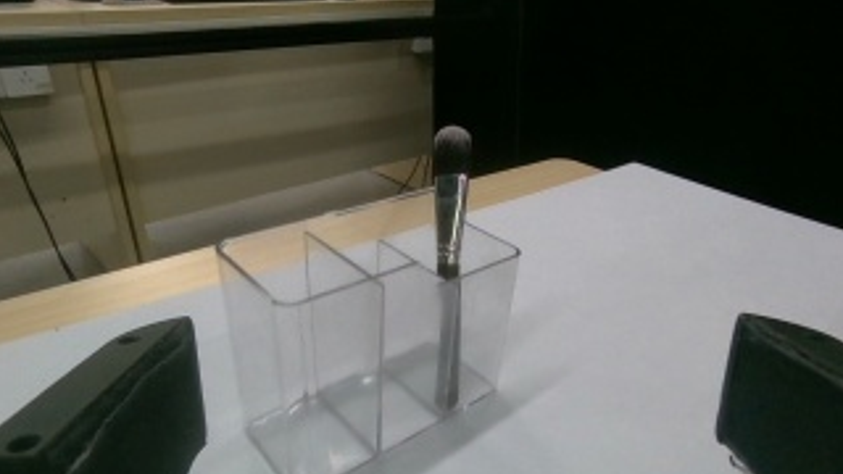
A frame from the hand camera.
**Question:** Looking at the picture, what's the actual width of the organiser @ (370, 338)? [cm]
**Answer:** 13.2

